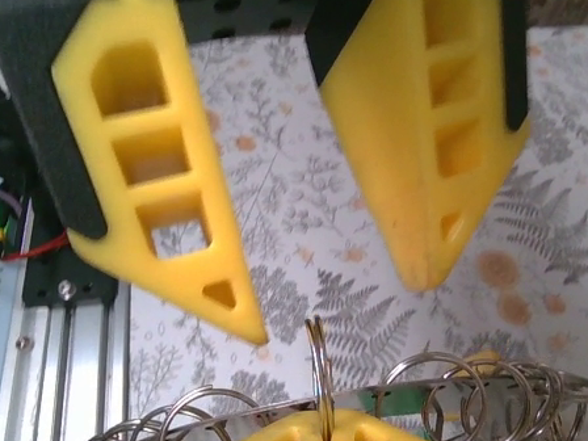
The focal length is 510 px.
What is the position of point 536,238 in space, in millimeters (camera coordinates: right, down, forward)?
(232, 17, 478)

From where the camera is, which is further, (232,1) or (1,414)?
(1,414)

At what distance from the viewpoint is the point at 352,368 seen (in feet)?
1.302

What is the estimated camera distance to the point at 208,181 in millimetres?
85

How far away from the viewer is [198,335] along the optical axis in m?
0.409

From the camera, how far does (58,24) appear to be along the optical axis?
2.97 inches

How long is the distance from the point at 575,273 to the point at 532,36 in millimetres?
370

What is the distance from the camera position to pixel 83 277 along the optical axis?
0.425 meters

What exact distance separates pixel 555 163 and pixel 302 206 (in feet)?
0.921

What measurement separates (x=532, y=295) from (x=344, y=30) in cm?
39.7

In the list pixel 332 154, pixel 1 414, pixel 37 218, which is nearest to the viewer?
pixel 1 414

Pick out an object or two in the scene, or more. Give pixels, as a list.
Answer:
- thin silver split ring [320,361]

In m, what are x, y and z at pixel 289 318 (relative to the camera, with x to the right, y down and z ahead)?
(-0.003, 0.081, 0.421)

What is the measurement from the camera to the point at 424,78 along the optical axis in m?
0.092

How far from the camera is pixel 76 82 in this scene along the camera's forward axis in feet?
0.255

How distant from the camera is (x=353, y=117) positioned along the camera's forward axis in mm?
121

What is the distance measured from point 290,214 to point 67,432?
0.829 ft

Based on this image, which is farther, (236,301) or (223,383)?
(223,383)
